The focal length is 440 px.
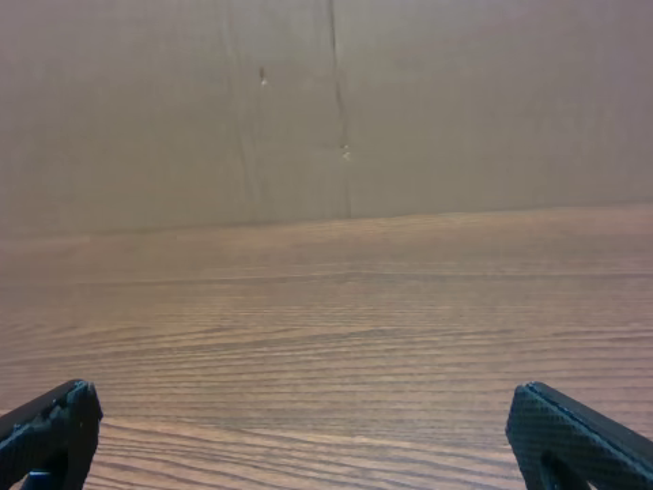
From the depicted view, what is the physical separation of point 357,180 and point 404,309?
246 mm

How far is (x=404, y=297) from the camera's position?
44.9cm

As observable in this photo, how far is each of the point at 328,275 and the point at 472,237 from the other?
0.18 m

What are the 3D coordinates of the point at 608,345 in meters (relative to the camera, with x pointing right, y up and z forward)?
(0.220, -0.078, 0.355)

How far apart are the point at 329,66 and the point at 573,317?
395 mm

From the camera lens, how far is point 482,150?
577 mm

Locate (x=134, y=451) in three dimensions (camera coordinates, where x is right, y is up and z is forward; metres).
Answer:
(-0.141, -0.152, 0.316)

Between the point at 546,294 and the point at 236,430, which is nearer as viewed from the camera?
the point at 236,430

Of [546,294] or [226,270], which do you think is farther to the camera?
[226,270]

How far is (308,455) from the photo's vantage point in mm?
298

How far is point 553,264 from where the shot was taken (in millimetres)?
469

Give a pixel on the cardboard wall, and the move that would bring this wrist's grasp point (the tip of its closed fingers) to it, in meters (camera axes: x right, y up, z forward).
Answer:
(308, 94), offset (-0.019, 0.232, 0.484)

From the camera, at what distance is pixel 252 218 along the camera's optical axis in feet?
2.21

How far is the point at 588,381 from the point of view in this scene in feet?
1.07

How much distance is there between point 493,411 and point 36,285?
0.59m

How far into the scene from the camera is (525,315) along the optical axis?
1.316 feet

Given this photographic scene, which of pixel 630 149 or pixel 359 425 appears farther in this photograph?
pixel 630 149

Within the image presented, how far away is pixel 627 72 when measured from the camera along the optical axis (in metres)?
0.52
